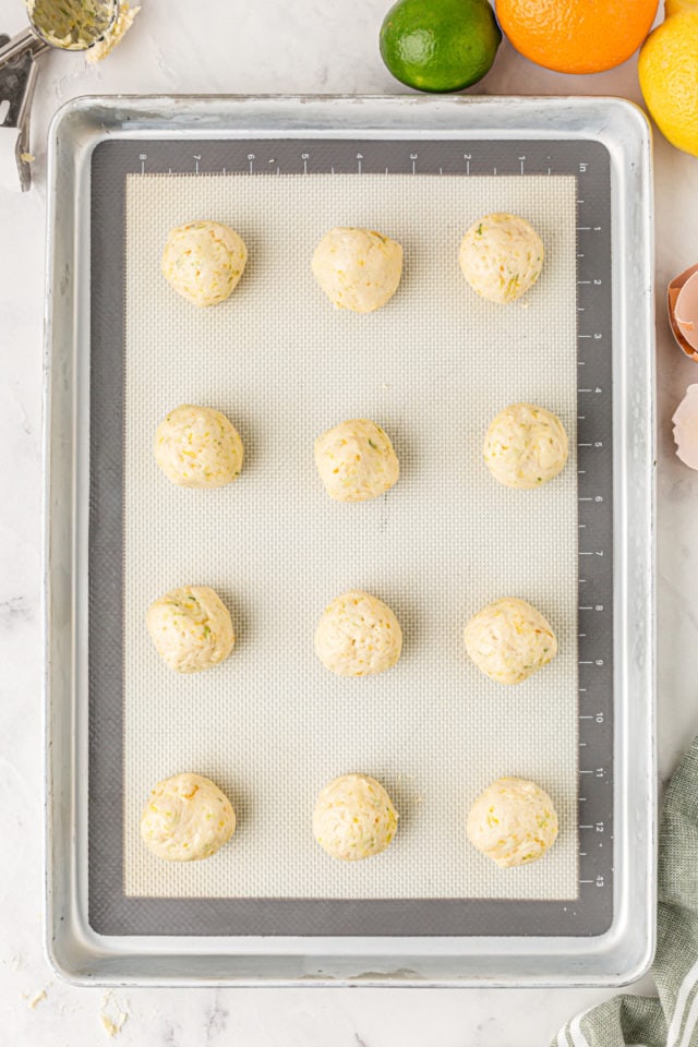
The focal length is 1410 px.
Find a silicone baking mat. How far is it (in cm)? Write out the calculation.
Pixel: (349, 546)
Edge pixels: (344, 176), (349, 895)
Apparent span = √((349 - 344)² + (895 - 176)²) = 719 px
Actual span ≈ 34.3 cm
Depth = focal length × actual span / apparent span = 1410 × 34.3 / 719 = 67.3 cm
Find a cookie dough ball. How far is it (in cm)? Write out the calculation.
Pixel: (187, 819)
Edge pixels: (141, 832), (230, 806)
Apparent span = √((230 - 141)² + (832 - 806)²) = 93 px
Actual span ≈ 4.3 cm
Depth = focal length × actual span / apparent span = 1410 × 4.3 / 93 = 65.2 cm
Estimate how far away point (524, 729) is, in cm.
66.7
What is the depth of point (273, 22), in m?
0.681
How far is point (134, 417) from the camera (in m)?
0.668
